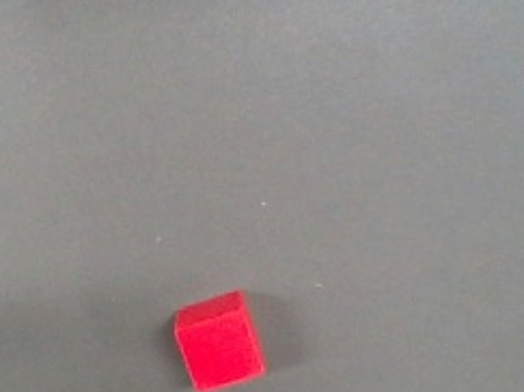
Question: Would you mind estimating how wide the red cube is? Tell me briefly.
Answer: About 3.7 cm across.

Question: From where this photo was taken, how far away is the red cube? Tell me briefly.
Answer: It's about 40.0 cm away.

